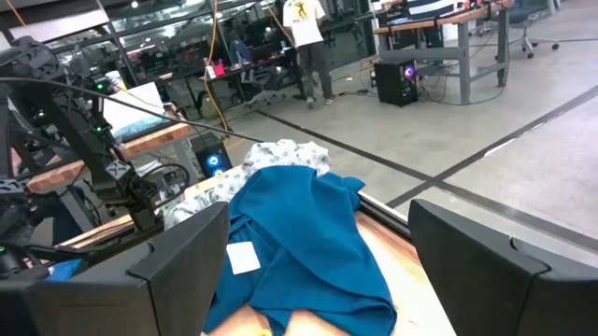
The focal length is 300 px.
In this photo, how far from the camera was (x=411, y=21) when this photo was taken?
3.130 m

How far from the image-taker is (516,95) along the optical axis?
9.596 ft

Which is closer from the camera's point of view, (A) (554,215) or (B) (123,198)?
(B) (123,198)

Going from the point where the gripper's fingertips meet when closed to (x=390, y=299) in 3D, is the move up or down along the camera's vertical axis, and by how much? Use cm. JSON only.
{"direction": "down", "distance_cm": 14.1}

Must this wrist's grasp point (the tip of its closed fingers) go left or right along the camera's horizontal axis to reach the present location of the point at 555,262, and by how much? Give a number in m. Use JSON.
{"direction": "right", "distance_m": 0.044}

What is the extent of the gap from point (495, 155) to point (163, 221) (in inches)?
89.54

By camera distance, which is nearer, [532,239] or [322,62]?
[532,239]

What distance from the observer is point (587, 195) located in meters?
1.597

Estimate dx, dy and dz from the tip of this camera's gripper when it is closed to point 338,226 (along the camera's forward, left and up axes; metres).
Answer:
(0.379, -0.056, -0.074)

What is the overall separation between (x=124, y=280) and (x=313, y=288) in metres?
0.400

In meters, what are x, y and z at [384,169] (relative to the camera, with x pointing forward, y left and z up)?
(2.391, -0.686, -0.005)

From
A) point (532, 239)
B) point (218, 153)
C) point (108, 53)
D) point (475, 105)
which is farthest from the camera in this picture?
point (108, 53)

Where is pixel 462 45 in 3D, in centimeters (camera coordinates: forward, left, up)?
(287.0, -157.8, 117.5)

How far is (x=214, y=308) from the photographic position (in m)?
0.416

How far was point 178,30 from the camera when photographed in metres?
4.470

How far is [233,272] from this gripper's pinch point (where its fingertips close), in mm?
357

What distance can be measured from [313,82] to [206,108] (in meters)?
1.679

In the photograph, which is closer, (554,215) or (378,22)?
(554,215)

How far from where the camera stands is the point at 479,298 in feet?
0.246

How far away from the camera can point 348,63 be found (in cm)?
513.1

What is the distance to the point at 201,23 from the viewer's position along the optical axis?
4520mm

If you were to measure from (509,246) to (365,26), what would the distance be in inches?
216.67

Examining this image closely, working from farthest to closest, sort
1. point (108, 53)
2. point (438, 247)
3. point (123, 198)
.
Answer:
point (108, 53) > point (123, 198) > point (438, 247)

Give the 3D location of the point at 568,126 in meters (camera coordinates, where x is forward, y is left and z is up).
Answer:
(2.213, -1.995, 0.311)

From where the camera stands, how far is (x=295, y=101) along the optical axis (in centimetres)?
506.3

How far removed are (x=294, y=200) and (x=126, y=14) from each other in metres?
5.051

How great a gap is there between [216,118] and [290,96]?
133.0 cm
